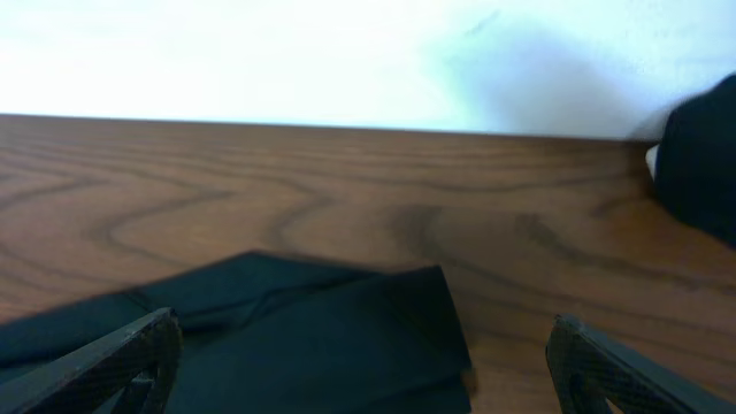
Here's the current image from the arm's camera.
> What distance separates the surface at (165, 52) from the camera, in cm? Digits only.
24.6
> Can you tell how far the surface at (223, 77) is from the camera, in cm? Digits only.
25.9
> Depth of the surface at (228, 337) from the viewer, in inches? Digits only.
8.9
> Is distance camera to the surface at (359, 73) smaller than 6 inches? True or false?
False
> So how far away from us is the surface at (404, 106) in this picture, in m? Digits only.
0.261
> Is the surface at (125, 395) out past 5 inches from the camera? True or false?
False
